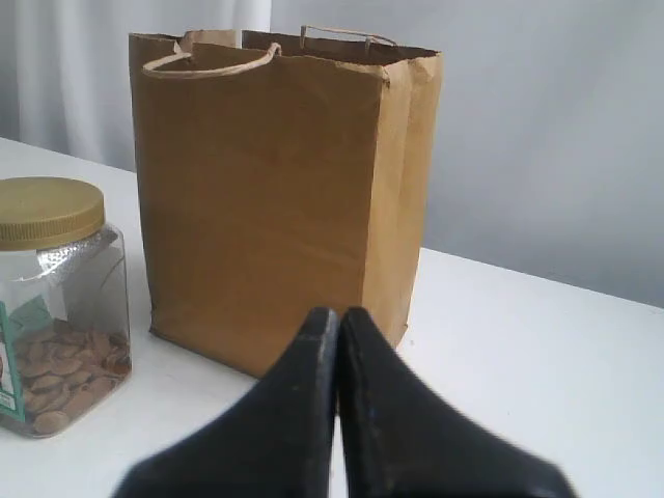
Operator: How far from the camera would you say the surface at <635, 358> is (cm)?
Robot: 52.9 centimeters
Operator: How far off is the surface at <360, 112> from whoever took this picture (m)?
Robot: 0.307 meters
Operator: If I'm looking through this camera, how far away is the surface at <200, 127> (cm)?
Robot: 36.0 centimeters
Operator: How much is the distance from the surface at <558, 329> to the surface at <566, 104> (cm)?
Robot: 30.6 centimeters
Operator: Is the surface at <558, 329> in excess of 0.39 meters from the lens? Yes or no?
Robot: Yes
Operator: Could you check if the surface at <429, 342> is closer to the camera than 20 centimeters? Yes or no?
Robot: No
